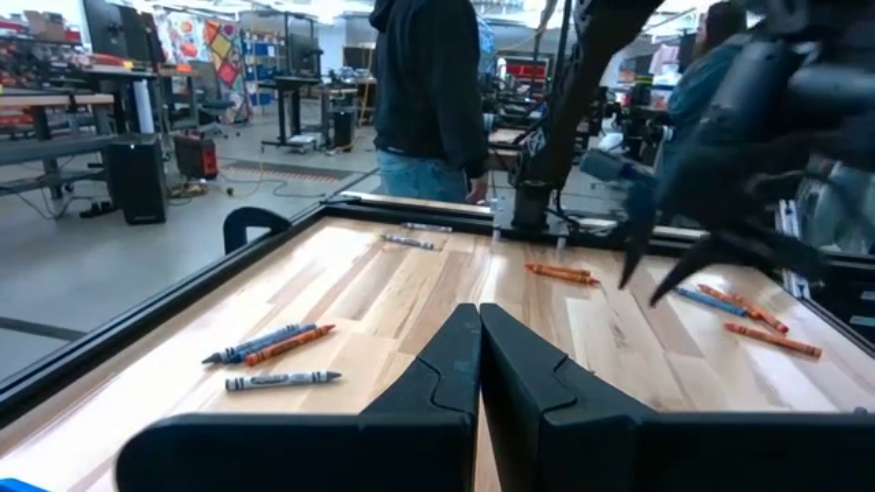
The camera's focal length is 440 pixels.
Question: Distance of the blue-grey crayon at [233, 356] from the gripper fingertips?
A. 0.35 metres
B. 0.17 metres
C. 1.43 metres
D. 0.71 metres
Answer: A

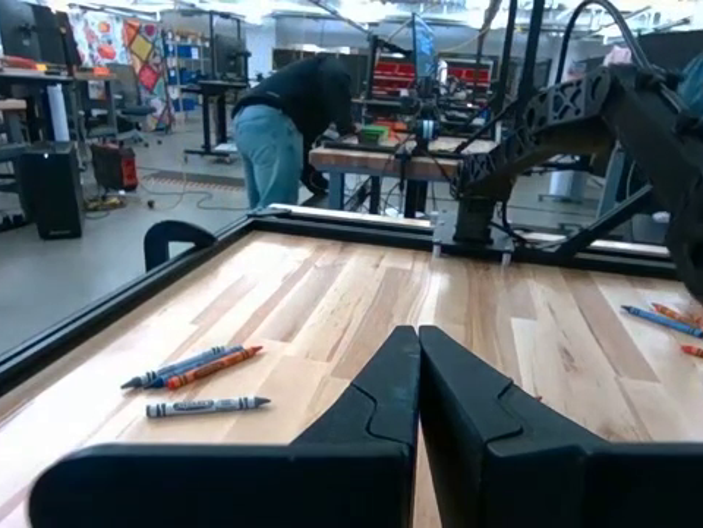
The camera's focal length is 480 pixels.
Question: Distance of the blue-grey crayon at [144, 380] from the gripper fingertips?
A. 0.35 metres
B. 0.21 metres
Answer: A

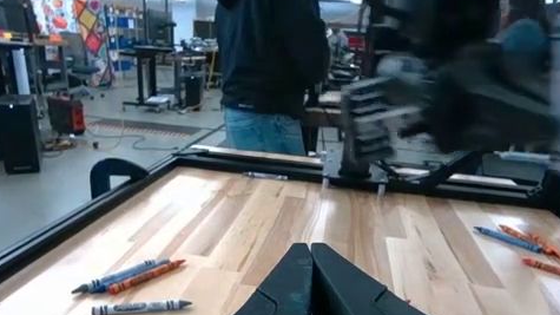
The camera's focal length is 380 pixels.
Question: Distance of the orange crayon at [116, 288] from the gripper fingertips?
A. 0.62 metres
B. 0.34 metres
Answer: B

